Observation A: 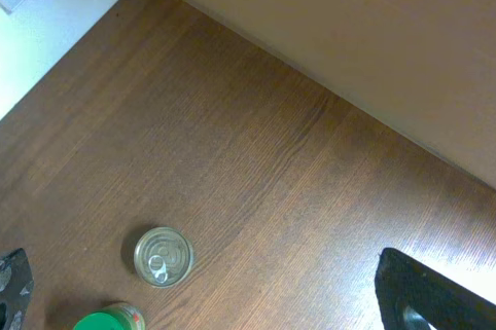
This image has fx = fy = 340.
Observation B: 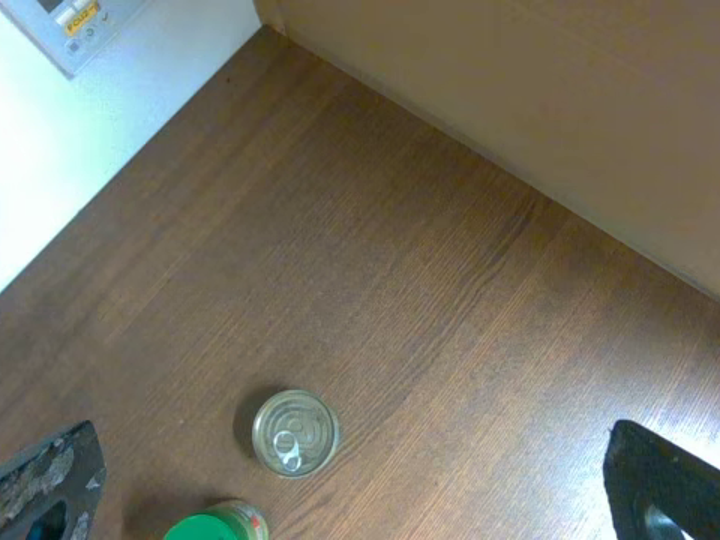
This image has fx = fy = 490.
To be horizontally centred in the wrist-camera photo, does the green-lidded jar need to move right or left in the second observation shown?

right

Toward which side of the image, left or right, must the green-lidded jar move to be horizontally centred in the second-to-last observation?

right

